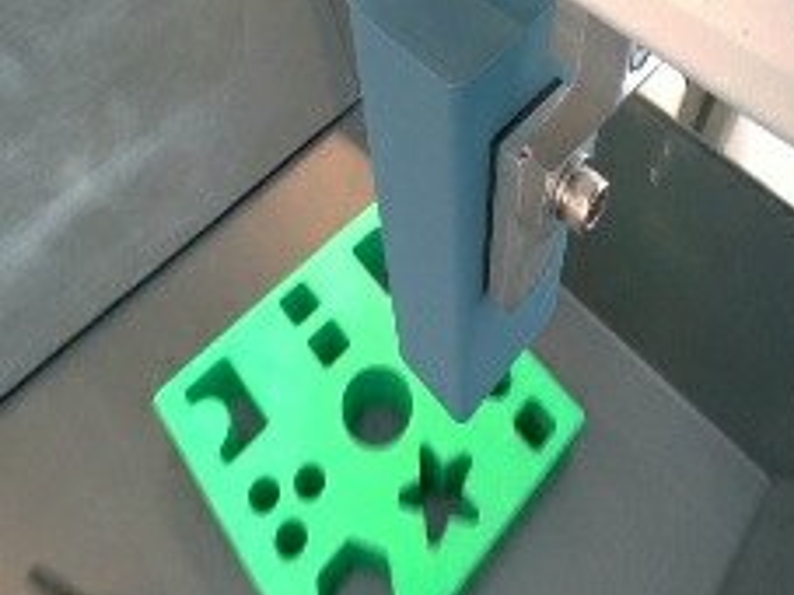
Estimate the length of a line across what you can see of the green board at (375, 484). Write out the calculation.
True size ≈ 23.5 cm
Edges: (224, 333), (471, 580)
Size in pixels = √((471 − 224)² + (580 − 333)²) = 349 px
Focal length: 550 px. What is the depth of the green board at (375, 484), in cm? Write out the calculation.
Depth = focal length × true size / size in pixels = 550 × 23.5 / 349 = 37.0 cm
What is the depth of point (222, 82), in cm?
53.4
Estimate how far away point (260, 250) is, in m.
0.523
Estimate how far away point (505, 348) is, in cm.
18.5
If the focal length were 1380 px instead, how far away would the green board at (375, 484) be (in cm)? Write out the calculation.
Depth = focal length × true size / size in pixels = 1380 × 23.5 / 349 = 92.9 cm
